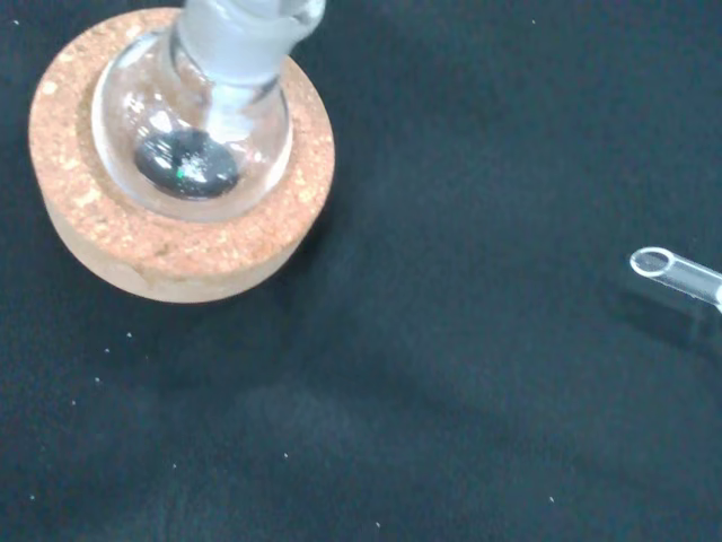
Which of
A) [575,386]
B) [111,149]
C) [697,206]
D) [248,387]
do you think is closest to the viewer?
[111,149]

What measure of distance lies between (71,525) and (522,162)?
0.626ft

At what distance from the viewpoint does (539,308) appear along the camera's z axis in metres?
0.244

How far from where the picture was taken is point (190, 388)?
0.199m

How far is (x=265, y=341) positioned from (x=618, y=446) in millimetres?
126

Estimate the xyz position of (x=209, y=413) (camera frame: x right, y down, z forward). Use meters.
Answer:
(-0.044, 0.041, 0.198)

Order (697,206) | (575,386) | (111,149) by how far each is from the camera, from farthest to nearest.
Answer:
(697,206)
(575,386)
(111,149)

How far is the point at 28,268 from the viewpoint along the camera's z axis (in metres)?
0.195

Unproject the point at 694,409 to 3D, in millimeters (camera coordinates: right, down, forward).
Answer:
(119, 50, 252)

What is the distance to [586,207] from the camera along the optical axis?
0.264 metres

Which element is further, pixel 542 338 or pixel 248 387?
pixel 542 338

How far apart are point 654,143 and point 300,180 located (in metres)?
0.165

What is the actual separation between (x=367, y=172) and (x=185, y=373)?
91 millimetres

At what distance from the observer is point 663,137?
0.288 metres

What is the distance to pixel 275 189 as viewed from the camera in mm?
195

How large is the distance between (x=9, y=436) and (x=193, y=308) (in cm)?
5.8

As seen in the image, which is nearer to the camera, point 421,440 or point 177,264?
point 177,264

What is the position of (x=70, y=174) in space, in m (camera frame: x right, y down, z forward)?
(-0.075, -0.025, 0.179)

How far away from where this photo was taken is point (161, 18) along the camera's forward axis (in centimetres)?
19.6

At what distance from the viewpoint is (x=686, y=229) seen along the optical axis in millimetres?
277

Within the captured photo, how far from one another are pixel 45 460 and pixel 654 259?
0.708 ft

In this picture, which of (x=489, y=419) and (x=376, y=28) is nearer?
(x=489, y=419)

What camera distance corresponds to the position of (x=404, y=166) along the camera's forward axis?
0.801 feet
